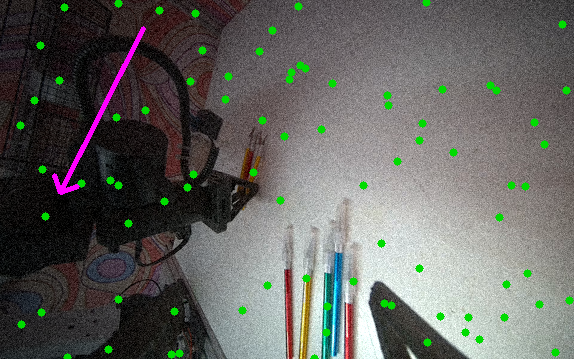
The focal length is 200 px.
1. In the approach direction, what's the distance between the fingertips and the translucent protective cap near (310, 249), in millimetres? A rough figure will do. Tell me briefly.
119 mm forward.
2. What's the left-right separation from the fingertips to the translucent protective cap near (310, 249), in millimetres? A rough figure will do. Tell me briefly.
Approximately 38 mm right.
